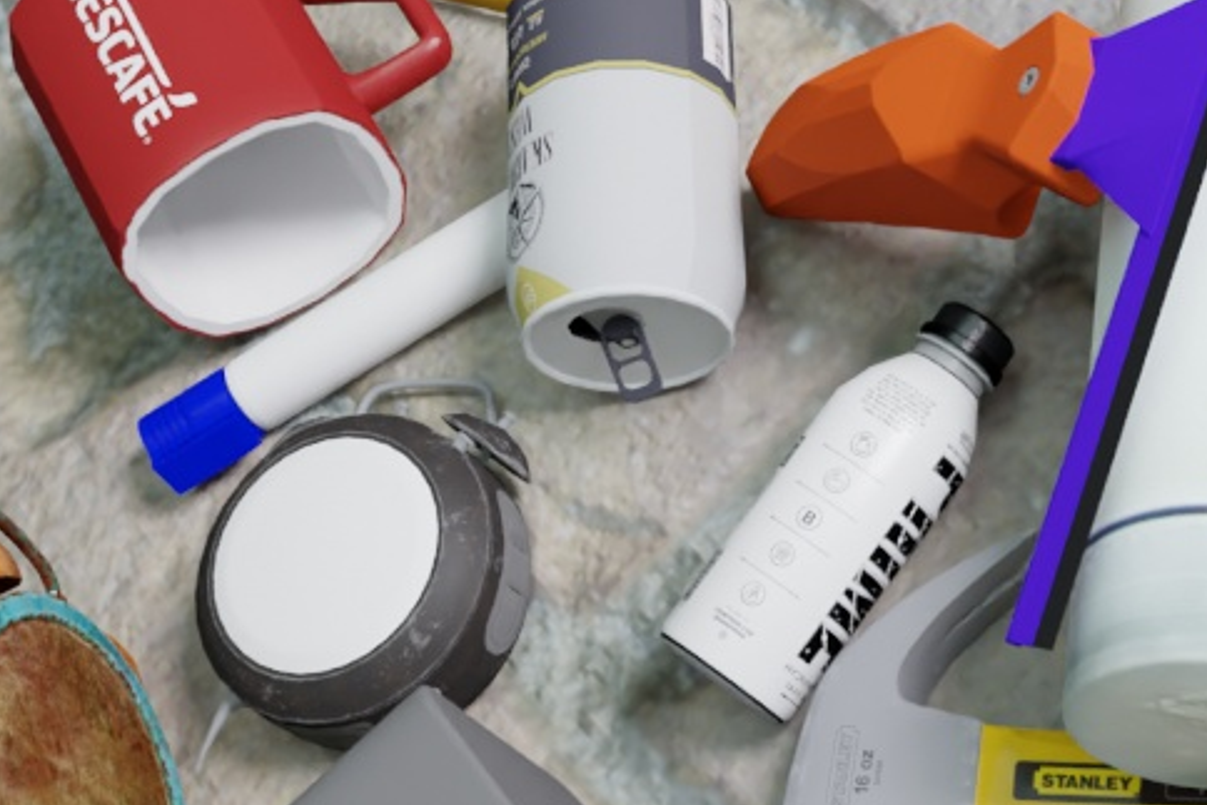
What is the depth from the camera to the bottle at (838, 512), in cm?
58.8
